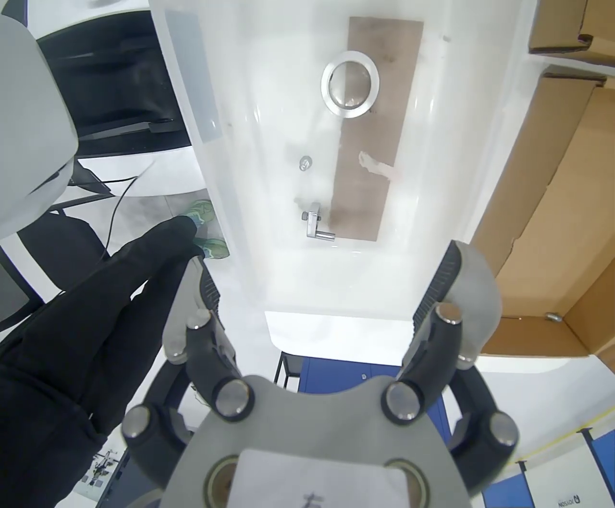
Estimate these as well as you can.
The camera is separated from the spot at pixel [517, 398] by 189.7 centimetres.
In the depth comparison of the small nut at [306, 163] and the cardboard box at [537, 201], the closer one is the cardboard box.
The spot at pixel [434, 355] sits 6.9 centimetres from the camera.
